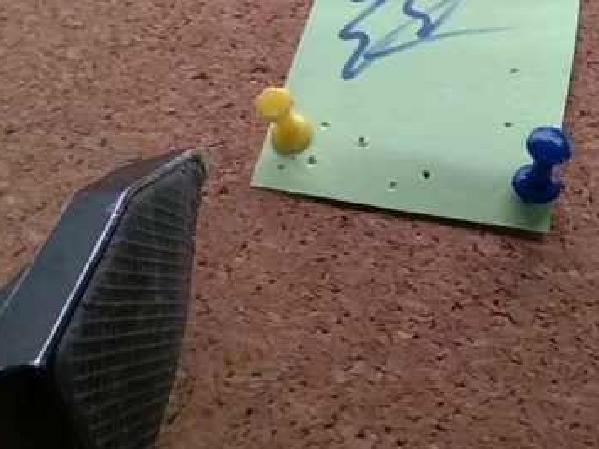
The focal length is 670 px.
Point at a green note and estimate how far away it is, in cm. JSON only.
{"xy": [422, 61], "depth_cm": 12.6}
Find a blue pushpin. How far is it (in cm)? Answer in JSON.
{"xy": [542, 166], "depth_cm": 9.8}
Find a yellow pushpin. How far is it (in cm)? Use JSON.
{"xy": [282, 120], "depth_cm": 11.6}
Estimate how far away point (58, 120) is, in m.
0.13
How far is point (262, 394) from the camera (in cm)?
9.7
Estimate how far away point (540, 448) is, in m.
0.09
